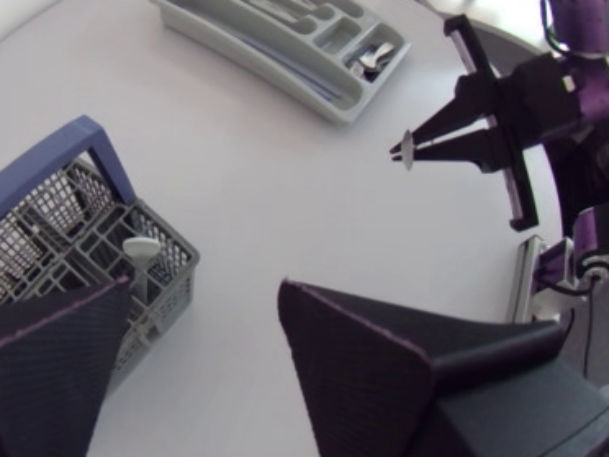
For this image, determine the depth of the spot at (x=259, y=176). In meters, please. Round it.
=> Estimated at 0.42 meters.
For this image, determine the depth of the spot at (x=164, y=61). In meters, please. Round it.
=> Estimated at 0.46 meters.
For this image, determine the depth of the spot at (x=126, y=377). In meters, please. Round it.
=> Estimated at 0.29 meters.
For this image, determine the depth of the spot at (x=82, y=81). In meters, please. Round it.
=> Estimated at 0.41 meters.
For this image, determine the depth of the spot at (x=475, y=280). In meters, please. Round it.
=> Estimated at 0.45 meters.
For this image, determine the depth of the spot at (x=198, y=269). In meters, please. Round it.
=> Estimated at 0.36 meters.
